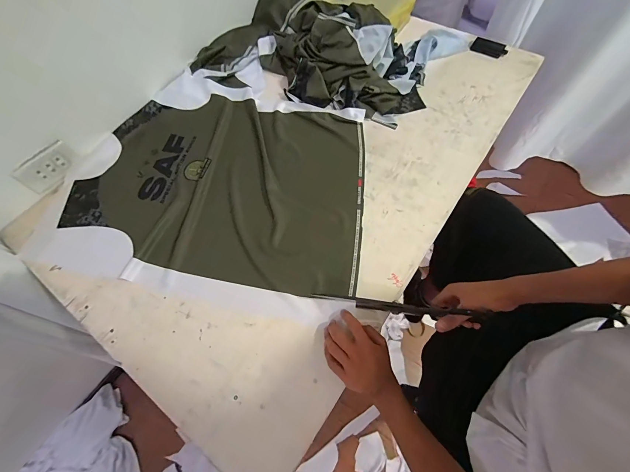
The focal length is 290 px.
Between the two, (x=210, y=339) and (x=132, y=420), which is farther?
(x=132, y=420)

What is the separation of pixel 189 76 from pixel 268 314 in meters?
0.675

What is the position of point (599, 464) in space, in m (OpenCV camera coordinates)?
(0.230, 0.185, 0.235)

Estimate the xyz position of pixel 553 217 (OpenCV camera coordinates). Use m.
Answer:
(1.249, -0.100, 1.522)

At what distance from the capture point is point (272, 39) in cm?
85.8

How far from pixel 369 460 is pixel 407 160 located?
1.119 metres

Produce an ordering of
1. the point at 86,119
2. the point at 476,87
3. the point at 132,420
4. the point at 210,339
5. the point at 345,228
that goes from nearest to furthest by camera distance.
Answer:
1. the point at 210,339
2. the point at 345,228
3. the point at 86,119
4. the point at 476,87
5. the point at 132,420

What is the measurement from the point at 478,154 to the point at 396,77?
297 mm

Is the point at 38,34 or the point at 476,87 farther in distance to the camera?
the point at 476,87

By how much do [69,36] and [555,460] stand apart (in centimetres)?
99.7

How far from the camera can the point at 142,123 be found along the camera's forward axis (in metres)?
0.770

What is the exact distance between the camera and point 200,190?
2.171 feet

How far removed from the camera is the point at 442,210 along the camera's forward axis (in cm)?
61.2

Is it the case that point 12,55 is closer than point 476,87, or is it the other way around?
point 12,55

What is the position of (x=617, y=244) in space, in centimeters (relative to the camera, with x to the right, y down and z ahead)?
(146.5, 4.0, 140.8)

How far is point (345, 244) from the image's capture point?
592 millimetres

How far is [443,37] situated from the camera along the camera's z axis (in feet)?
2.811

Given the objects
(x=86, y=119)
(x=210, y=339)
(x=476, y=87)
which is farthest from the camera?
(x=476, y=87)

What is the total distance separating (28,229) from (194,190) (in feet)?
1.223

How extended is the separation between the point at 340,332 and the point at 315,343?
0.063 meters

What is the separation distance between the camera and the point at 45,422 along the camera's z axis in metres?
1.171

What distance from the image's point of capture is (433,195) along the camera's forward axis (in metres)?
0.630

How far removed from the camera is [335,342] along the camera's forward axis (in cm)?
47.4
